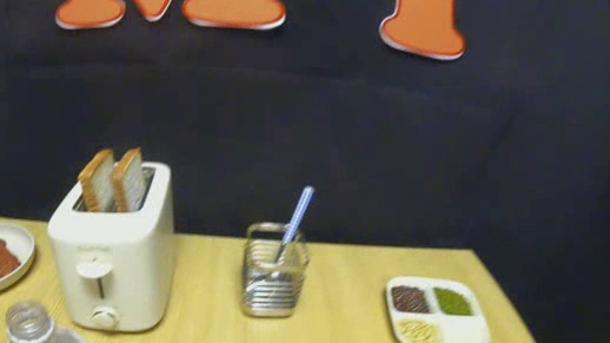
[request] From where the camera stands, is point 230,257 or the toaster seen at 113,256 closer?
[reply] toaster seen at 113,256
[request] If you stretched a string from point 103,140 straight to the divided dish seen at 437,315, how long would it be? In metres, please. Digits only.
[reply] 0.617
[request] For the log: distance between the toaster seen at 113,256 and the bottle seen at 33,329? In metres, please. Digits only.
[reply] 0.197
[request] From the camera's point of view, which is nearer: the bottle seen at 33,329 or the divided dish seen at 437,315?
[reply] bottle
